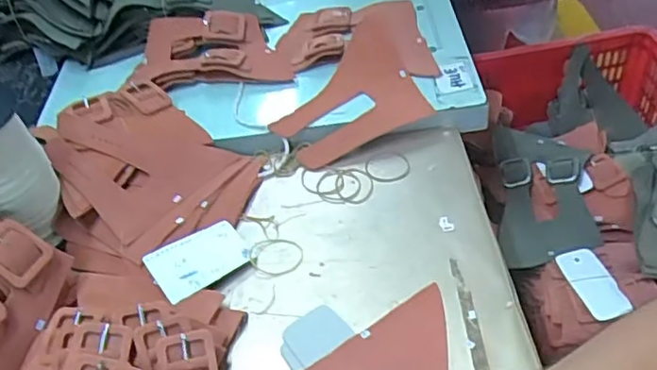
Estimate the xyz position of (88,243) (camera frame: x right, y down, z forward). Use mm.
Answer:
(-244, 59, 621)

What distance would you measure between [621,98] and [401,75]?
0.580m

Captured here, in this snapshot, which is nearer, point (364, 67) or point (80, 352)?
point (80, 352)

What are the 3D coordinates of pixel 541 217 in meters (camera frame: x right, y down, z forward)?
(0.290, 0.044, 0.833)

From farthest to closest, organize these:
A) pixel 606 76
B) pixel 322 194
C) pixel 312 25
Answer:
pixel 606 76 → pixel 312 25 → pixel 322 194

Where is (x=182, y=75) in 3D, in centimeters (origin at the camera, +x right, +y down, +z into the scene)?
(-17.7, -13.2, 74.1)

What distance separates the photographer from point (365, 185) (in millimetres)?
641

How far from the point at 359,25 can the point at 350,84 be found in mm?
111

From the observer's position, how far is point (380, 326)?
530 mm

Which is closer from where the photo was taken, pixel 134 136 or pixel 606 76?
pixel 134 136

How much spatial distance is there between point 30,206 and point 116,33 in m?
0.297

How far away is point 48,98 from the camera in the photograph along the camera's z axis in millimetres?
774

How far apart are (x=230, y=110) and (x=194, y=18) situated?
0.489 feet

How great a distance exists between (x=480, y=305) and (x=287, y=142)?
277 mm

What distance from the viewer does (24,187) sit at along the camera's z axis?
592 mm

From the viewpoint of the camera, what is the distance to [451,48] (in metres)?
0.748

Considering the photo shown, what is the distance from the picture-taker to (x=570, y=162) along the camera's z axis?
84.8 cm

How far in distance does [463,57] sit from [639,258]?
337 mm

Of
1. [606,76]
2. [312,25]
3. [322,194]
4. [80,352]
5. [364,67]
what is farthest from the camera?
[606,76]

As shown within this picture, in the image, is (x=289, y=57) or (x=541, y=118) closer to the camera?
(x=289, y=57)

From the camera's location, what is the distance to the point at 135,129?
2.205 ft

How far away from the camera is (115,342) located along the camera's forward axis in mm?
480

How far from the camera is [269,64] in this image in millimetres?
747
